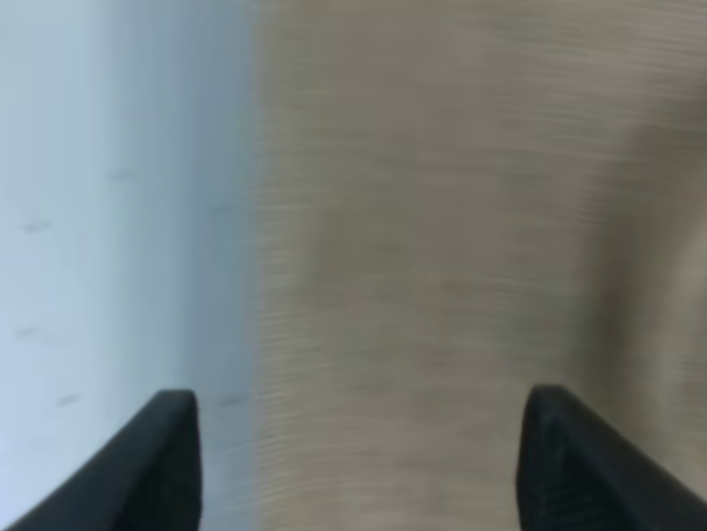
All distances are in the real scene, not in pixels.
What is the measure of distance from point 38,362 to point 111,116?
3.23 inches

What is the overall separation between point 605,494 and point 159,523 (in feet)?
0.201

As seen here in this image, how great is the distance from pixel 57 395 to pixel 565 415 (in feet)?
0.597

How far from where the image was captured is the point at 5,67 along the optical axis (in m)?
0.214

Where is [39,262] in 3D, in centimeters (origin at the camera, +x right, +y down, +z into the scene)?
(-9.4, -0.1, 23.4)

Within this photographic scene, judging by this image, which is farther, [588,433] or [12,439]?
[12,439]

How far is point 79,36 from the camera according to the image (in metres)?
0.214

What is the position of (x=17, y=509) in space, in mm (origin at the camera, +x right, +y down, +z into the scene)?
(-37, 27, 87)

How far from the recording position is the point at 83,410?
0.249m

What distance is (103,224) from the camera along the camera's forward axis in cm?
23.0

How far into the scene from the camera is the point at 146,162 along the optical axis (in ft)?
0.738

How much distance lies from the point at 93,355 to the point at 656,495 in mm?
191

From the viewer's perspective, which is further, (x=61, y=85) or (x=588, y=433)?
(x=61, y=85)

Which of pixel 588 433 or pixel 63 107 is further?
pixel 63 107

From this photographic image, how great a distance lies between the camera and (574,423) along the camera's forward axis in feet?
0.375

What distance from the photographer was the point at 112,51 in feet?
0.706

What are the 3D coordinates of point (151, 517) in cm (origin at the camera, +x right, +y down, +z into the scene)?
(-2.8, 3.5, 11.0)

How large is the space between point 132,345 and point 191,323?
0.068 ft

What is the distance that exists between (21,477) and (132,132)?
0.117m

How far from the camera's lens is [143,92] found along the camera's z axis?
0.719 ft

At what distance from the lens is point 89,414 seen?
0.819 feet
